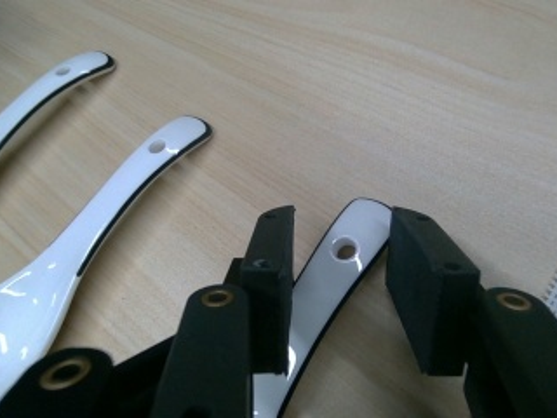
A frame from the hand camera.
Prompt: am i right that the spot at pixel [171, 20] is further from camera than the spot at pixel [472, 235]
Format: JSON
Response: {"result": true}

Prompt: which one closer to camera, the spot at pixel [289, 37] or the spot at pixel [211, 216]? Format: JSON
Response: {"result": "spot at pixel [211, 216]"}

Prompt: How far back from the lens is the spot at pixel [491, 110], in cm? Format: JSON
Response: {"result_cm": 11.7}

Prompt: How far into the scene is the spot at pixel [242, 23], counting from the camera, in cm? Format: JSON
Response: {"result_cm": 16.6}

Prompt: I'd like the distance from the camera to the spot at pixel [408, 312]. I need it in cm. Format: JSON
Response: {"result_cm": 7.9}

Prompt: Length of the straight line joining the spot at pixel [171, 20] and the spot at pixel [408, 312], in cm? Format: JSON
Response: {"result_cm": 17.0}

